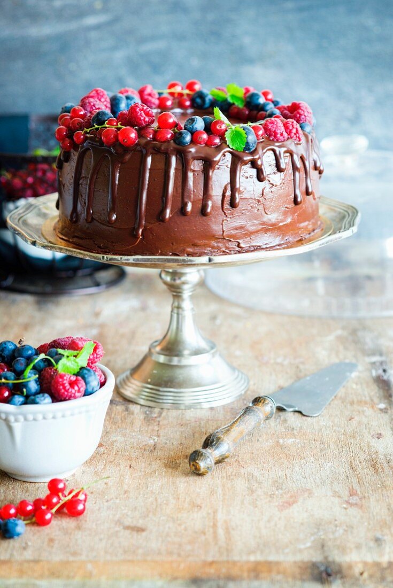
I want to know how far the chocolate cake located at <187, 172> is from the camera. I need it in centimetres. 77.4 centimetres
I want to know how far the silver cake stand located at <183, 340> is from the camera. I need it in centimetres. 88.6 centimetres
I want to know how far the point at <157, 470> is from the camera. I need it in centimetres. 76.0 centimetres
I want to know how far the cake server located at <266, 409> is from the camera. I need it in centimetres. 79.4 centimetres
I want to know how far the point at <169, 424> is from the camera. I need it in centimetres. 82.6 centimetres
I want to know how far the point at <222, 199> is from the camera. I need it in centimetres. 78.8 centimetres
